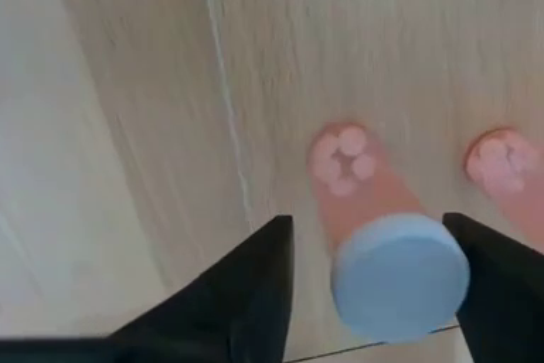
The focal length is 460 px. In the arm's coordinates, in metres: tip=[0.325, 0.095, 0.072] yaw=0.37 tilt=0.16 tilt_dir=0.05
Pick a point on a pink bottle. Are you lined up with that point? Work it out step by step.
Pink bottle: at (400, 263)
Spot straight below the gripper: (370, 236)
Error right in the picture ≈ -0.001 m
Error up in the picture ≈ 0.010 m, after correcting for the viewing angle (in raw pixels, the point is below the landing spot)
Picture right, in the arm's axes = (cos(yaw), sin(yaw)) = (cos(0.37), sin(0.37)) = (0.932, 0.362)
Picture up, in the arm's axes = (-sin(yaw), cos(yaw)) = (-0.362, 0.932)
Move = error right * picture right + error up * picture up = -0.001 * (0.932, 0.362) + 0.010 * (-0.362, 0.932) = (-0.005, 0.009) m
Goal = tip + move = (0.325, 0.095) + (-0.005, 0.009) = (0.320, 0.104) m
Distance to move = sqrt((-0.005)^2 + 0.009^2) = 0.010 m
Lined up (within 0.02 m)? 0.010 < 0.02, so yes
